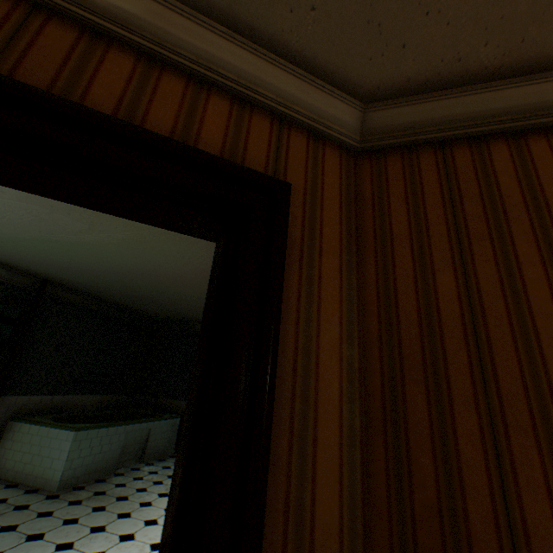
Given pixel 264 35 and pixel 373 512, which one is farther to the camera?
pixel 264 35

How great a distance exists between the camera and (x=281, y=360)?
39.7 inches

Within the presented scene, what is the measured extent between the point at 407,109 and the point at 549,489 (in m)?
1.68

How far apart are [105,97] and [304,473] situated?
153 centimetres

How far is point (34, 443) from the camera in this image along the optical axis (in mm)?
4453

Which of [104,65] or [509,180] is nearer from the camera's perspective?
[104,65]

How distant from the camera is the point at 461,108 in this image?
1416mm

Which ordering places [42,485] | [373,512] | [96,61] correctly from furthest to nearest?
[42,485] → [96,61] → [373,512]

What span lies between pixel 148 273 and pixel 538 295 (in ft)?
14.9

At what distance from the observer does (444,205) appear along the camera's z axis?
1320 millimetres

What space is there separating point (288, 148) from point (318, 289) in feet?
2.37

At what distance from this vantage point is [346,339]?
1.15 meters

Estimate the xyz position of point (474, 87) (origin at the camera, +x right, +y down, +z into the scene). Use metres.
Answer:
(0.99, -0.94, 1.38)

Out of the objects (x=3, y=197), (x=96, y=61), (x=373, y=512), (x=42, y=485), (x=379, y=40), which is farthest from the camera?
(x=42, y=485)

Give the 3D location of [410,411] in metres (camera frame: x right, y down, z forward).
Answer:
(0.51, 0.51, 1.04)

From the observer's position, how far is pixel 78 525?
3234 mm

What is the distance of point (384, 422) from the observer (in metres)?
1.05

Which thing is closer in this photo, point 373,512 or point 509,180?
point 373,512

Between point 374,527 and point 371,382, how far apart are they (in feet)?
1.53

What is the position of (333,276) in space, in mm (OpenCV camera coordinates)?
(251, -2, 1229)

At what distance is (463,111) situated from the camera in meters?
1.42

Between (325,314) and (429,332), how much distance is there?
1.40ft

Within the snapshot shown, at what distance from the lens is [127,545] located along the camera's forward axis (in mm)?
2947
